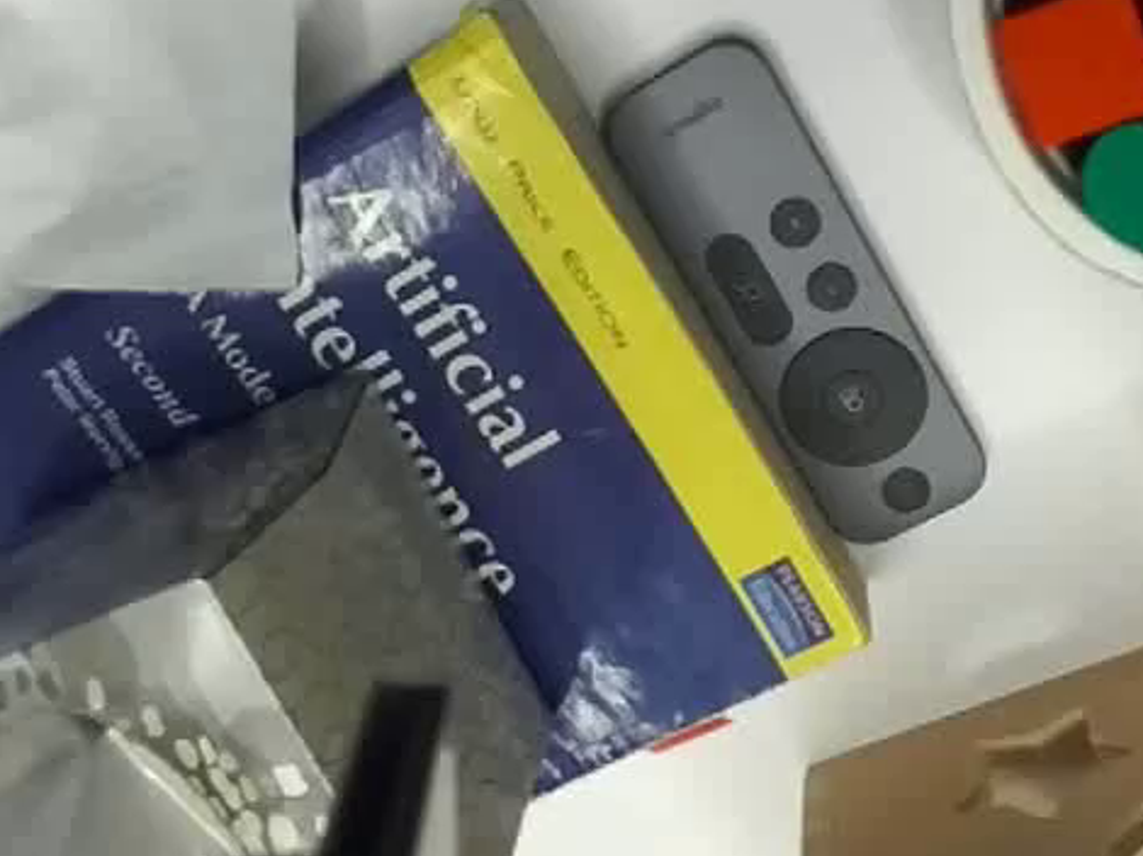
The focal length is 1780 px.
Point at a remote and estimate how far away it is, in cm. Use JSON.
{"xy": [798, 290], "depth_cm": 46.7}
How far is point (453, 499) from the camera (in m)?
0.46
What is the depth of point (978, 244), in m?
0.46
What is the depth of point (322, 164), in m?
0.43
